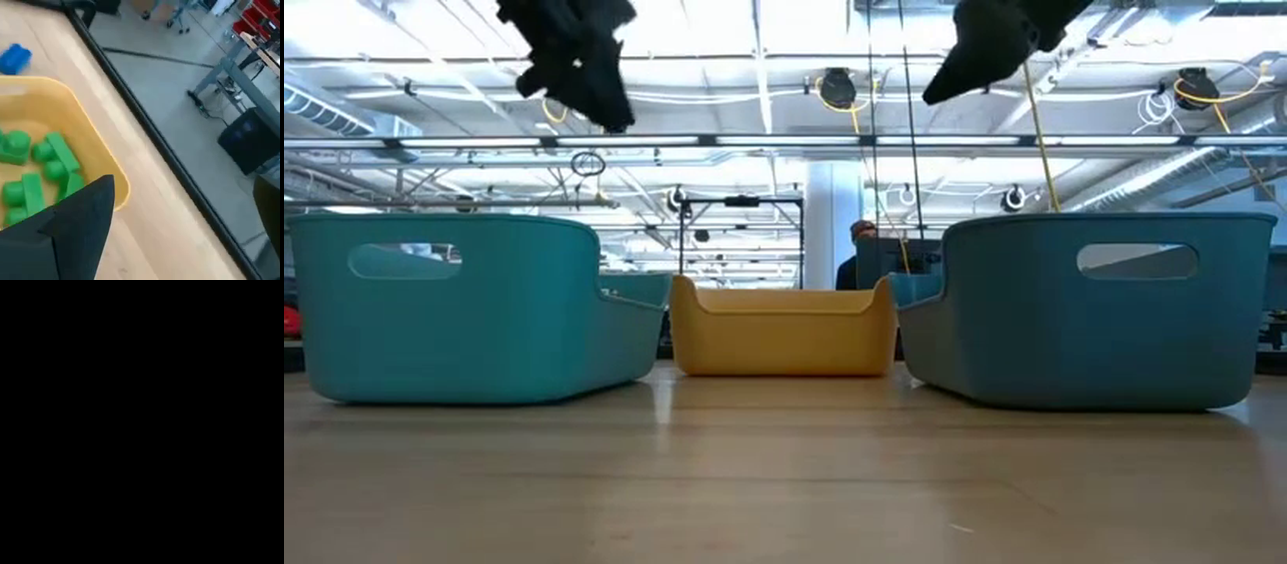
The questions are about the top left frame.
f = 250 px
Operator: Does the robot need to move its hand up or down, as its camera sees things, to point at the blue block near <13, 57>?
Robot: Up in the wrist-cam view.
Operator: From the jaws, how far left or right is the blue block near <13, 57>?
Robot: 247 millimetres left or so.
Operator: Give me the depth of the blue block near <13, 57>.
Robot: Around 400 millimetres.
